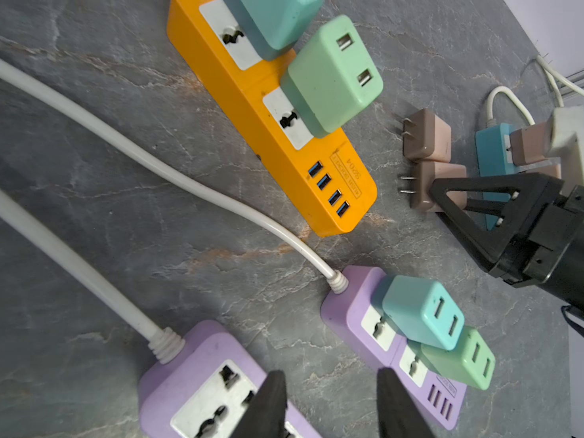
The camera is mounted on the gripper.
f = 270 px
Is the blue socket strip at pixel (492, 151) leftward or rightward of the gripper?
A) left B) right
B
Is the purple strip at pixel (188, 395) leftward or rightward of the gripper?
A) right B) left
B
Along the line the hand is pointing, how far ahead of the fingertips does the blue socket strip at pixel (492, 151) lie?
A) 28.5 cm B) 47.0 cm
A
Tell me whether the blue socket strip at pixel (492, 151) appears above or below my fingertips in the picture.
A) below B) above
B
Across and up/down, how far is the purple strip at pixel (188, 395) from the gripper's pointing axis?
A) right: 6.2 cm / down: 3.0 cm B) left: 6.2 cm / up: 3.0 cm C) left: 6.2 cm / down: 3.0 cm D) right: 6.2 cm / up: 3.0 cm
C
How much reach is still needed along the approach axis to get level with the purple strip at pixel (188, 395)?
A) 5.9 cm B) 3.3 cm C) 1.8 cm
C
